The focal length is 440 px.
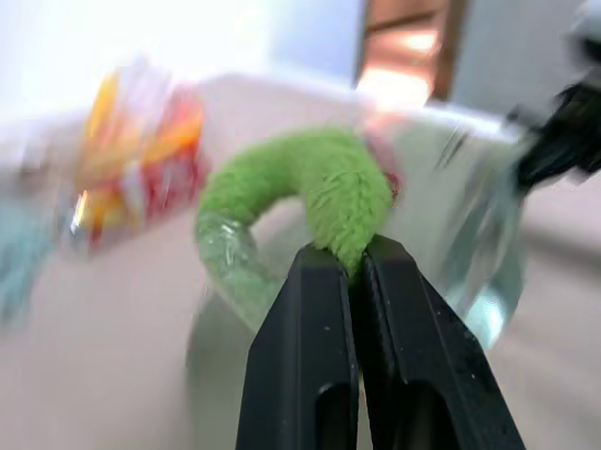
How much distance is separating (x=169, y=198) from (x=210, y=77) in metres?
0.48

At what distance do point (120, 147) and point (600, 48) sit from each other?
39.1 centimetres

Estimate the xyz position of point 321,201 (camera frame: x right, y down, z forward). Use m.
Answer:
(0.004, -0.005, 0.092)

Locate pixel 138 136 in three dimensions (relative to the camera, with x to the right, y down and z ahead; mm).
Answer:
(-149, -82, 404)

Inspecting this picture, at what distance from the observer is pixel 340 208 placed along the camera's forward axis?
0.287ft

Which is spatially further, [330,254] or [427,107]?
[427,107]

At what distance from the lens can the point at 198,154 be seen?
44.3 cm

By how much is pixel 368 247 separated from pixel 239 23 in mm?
842

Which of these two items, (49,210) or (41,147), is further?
(41,147)

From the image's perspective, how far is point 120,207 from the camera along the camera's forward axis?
38.3 centimetres

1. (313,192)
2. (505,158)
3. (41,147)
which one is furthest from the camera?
(41,147)

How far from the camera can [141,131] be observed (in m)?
0.40

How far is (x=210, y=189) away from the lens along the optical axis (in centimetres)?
12.4

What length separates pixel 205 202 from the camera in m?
0.12

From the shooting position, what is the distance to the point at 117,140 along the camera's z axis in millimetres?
416

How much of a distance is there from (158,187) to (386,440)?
376 millimetres

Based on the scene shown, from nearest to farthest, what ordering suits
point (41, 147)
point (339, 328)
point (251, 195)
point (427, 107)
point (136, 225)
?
1. point (339, 328)
2. point (251, 195)
3. point (136, 225)
4. point (41, 147)
5. point (427, 107)

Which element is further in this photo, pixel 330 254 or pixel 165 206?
pixel 165 206

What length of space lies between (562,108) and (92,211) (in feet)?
1.21

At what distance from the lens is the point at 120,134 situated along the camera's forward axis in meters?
0.41

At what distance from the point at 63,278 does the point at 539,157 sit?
37.4cm

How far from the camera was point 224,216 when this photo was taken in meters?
0.12

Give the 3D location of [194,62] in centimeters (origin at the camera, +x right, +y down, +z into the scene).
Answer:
(-18.9, -29.1, 77.7)
